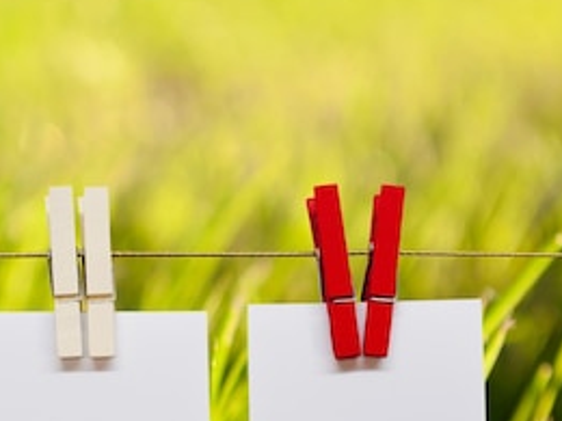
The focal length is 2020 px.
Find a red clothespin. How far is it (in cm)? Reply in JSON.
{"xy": [375, 273], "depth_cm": 46.5}
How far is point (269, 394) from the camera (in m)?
0.472
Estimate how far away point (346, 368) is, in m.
0.472
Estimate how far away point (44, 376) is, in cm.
46.8
